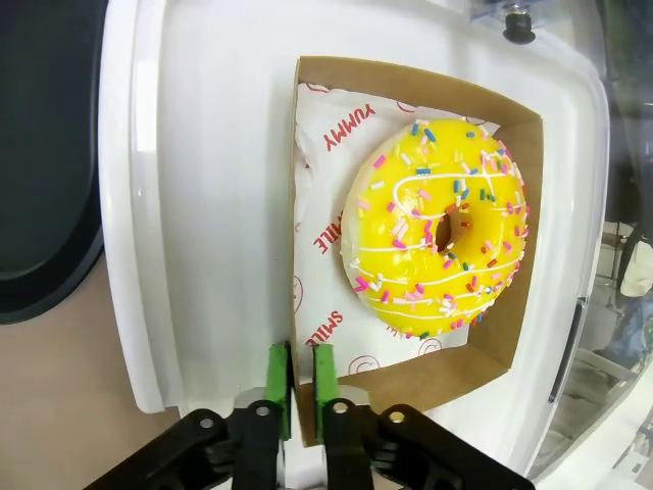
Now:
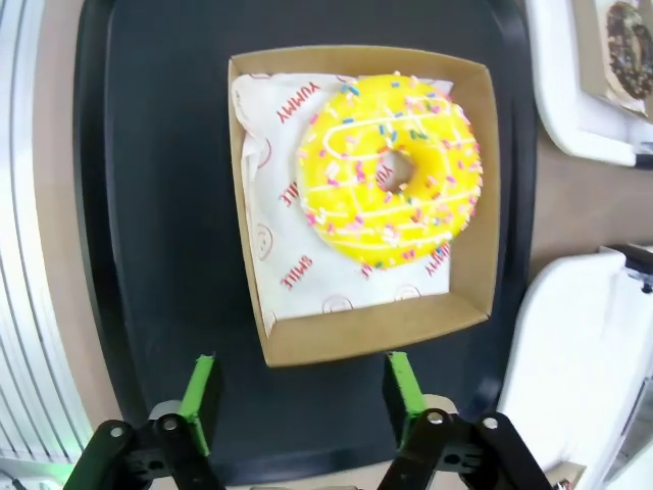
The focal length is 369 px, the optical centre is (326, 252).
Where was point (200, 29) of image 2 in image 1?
out of view
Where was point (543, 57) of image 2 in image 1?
out of view
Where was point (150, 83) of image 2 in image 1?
out of view
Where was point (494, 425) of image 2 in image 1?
on the gripper
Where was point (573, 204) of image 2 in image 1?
out of view
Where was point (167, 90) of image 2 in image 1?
out of view
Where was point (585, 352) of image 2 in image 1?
hidden
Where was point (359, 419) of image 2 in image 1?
out of view
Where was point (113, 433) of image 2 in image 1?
on the gripper
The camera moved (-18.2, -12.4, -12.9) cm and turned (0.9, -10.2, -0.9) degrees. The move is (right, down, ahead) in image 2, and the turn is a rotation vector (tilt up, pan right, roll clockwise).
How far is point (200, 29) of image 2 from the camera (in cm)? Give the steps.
Match in image 1: out of view, so can't triangulate
Depth ≈ 15.7 cm
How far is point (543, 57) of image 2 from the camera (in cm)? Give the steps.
Match in image 1: out of view, so can't triangulate
Depth ≈ 18.3 cm
